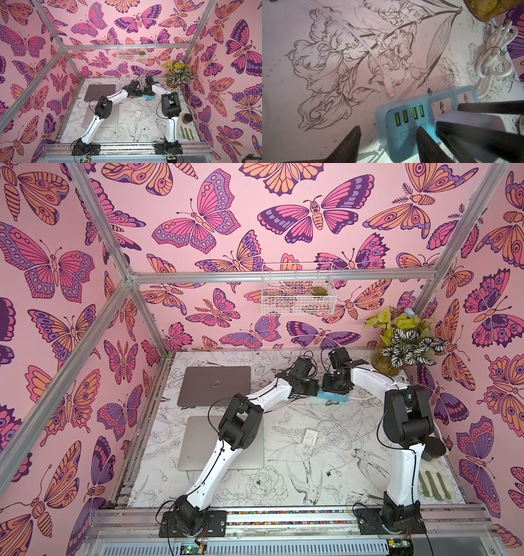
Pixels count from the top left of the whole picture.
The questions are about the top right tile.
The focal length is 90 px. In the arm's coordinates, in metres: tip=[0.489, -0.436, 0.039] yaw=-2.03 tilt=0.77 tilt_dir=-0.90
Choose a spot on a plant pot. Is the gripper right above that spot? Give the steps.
Plant pot: at (489, 8)
Spot straight below the gripper: (389, 131)
Gap right in the picture ≈ 0.265 m
Gap up in the picture ≈ 0.243 m
Picture right, in the arm's axes = (cos(yaw), sin(yaw)) = (cos(-2.03), sin(-2.03)) = (-0.443, -0.896)
Picture up, in the arm's axes = (-sin(yaw), cos(yaw)) = (0.896, -0.443)
Move = gap right * picture right + gap up * picture up = 0.265 * (-0.443, -0.896) + 0.243 * (0.896, -0.443) = (0.100, -0.345) m
Target = tip + move = (0.489, -0.436) + (0.100, -0.345) = (0.589, -0.781) m
Length of the move = sqrt(0.100^2 + (-0.345)^2) = 0.359 m
Lined up (within 0.02 m)? 0.359 >= 0.02, so no
